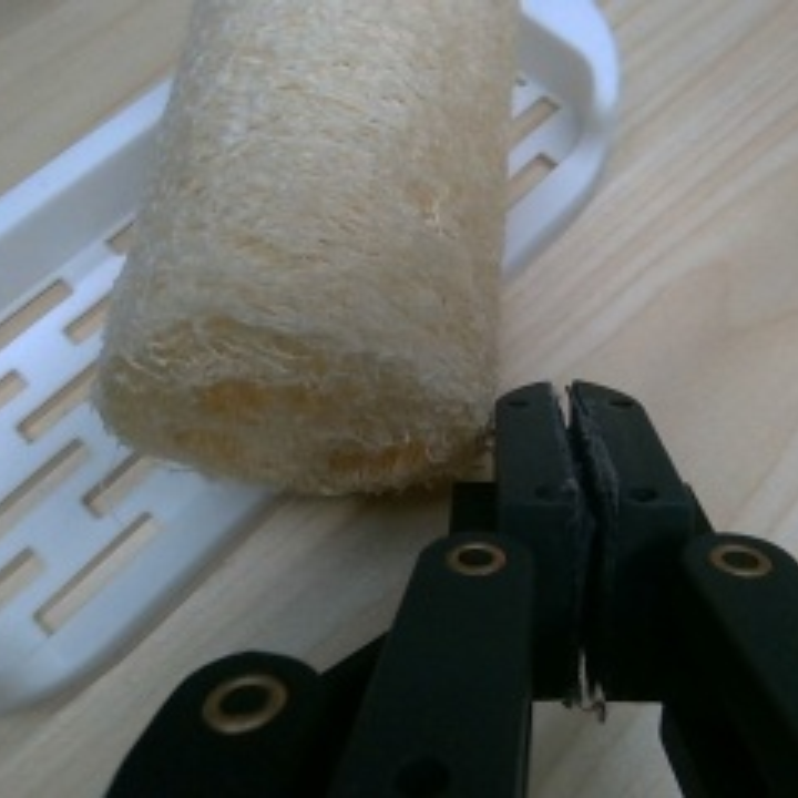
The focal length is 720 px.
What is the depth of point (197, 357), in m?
0.077
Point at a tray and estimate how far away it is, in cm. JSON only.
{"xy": [1, 540], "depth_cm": 11.2}
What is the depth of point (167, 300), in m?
0.075
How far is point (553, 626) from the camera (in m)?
0.076
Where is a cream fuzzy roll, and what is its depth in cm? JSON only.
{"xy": [294, 370], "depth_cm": 8.0}
